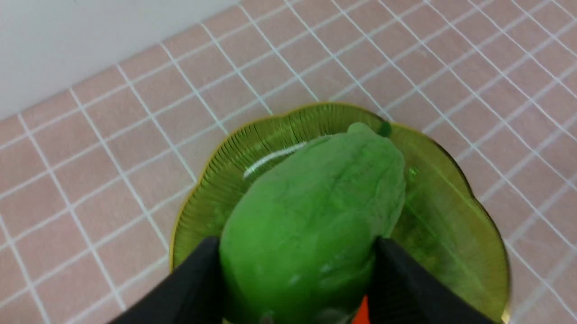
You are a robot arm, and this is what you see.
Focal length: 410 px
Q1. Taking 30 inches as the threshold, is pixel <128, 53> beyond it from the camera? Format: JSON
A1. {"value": false}

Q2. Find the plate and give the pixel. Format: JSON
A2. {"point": [450, 193]}

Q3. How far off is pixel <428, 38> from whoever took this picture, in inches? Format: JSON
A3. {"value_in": 19}

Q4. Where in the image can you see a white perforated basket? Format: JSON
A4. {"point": null}

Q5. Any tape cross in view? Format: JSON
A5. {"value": false}

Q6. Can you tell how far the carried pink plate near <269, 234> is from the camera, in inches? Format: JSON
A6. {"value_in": null}

